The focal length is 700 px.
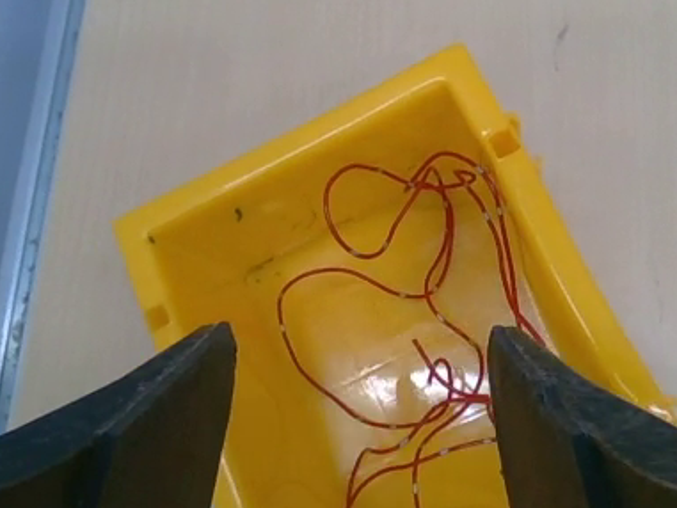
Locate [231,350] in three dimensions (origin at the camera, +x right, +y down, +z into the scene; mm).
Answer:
(-24, 22, 157)

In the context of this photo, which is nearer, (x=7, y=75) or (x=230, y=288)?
(x=230, y=288)

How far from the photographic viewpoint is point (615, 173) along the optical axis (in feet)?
0.84

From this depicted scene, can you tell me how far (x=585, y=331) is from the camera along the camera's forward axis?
17.5 cm

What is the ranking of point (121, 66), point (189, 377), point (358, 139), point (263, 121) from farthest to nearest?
1. point (121, 66)
2. point (263, 121)
3. point (358, 139)
4. point (189, 377)

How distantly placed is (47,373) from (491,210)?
0.648 ft

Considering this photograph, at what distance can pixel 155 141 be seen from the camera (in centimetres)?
31.1

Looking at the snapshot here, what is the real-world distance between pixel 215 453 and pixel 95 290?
0.18m

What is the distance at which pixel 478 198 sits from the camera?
256 mm

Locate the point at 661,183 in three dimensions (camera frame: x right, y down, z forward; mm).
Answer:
(120, -26, 250)

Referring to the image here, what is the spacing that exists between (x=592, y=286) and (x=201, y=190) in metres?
0.12

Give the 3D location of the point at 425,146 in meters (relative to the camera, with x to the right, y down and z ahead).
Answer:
(0.028, -0.035, 0.225)

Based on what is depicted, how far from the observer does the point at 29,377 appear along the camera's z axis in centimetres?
30.4

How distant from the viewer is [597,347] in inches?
6.79

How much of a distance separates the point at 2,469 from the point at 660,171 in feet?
0.79

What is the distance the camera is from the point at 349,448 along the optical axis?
256mm

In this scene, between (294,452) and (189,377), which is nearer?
(189,377)

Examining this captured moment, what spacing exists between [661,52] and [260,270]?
17.8 centimetres

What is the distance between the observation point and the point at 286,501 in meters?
0.22

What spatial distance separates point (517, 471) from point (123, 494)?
0.07 meters

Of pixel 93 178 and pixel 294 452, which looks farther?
pixel 93 178

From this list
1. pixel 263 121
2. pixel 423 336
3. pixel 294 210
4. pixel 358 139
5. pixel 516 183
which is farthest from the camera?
pixel 263 121

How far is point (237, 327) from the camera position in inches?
9.83
